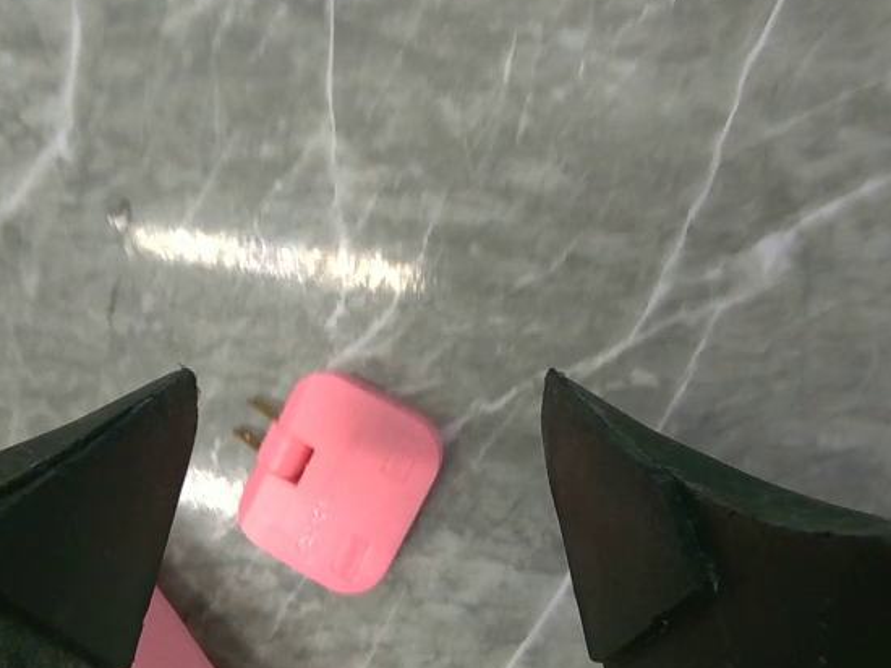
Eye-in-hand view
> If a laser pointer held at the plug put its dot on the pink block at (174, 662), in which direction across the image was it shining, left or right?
left
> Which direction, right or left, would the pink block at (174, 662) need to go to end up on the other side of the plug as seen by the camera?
right
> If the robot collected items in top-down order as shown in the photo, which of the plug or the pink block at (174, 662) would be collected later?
the pink block
